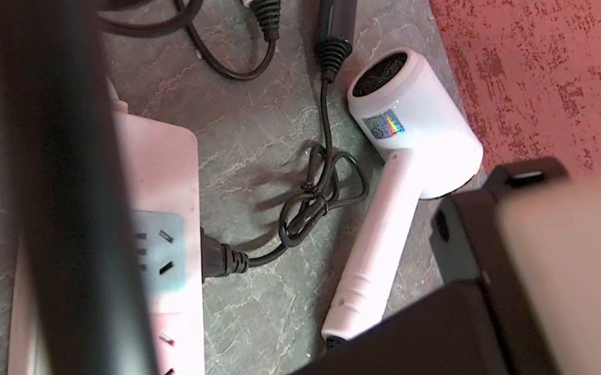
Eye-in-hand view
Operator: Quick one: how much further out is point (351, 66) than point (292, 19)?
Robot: That's about 0.059 metres.
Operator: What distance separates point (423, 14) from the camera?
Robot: It's about 0.603 metres away.
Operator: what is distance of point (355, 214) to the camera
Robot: Roughly 0.375 metres.
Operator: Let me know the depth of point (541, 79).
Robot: Around 0.637 metres.
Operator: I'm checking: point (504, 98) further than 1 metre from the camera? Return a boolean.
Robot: false
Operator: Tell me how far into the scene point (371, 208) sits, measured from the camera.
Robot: Roughly 0.351 metres from the viewpoint.
